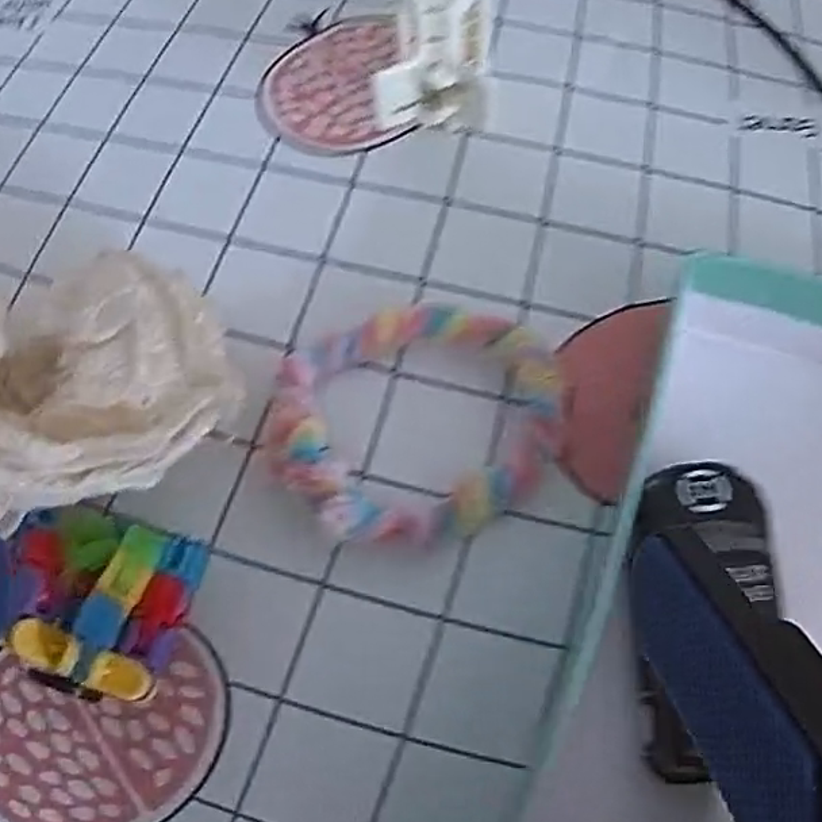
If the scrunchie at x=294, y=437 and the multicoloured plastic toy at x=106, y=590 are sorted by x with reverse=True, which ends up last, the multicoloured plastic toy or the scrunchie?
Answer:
the multicoloured plastic toy
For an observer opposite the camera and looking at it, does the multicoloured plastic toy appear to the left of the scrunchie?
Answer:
no
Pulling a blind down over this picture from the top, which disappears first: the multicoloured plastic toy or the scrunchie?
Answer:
the scrunchie
